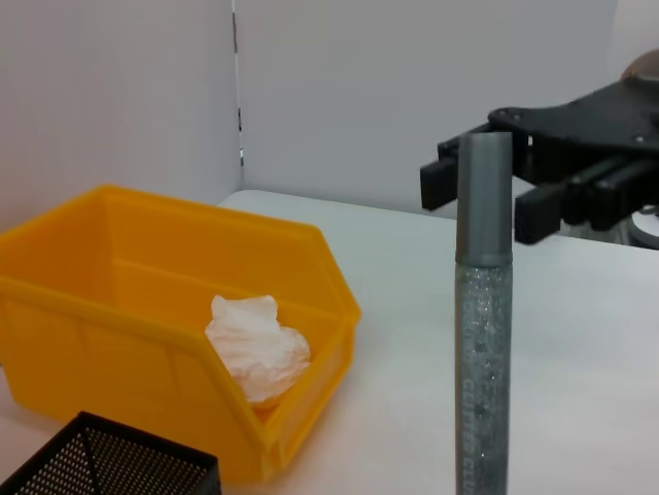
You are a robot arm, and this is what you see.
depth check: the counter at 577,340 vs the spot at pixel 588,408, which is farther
counter at 577,340
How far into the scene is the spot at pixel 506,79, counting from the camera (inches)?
26.0
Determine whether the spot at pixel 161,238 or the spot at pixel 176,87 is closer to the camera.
spot at pixel 161,238
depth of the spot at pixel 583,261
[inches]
25.2
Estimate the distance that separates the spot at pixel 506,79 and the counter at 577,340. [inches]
11.4
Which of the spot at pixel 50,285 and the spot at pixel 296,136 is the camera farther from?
spot at pixel 296,136
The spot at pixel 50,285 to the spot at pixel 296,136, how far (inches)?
15.4
